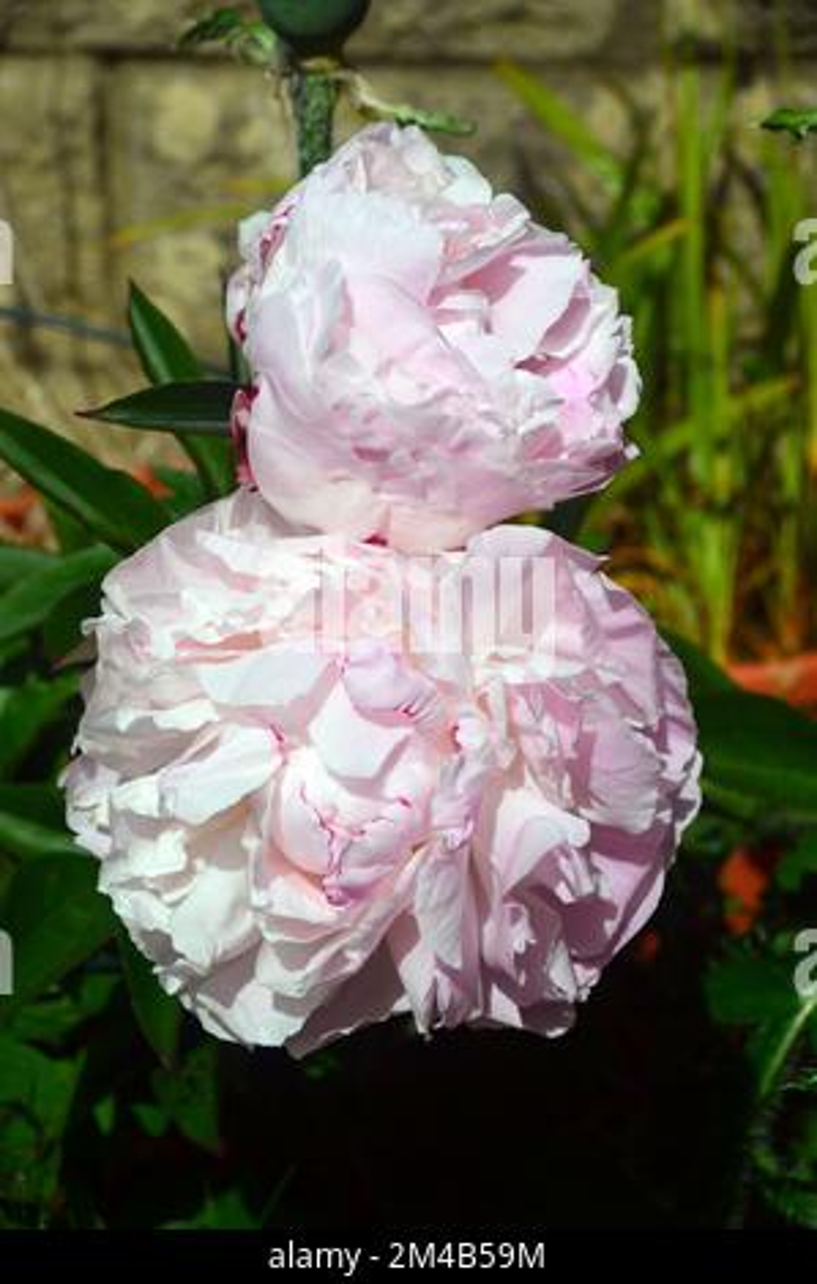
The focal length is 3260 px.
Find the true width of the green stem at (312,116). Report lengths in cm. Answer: 1.0 centimetres
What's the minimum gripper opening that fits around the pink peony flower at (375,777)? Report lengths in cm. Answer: 13.8 centimetres
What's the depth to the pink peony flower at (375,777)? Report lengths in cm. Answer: 71.7 centimetres
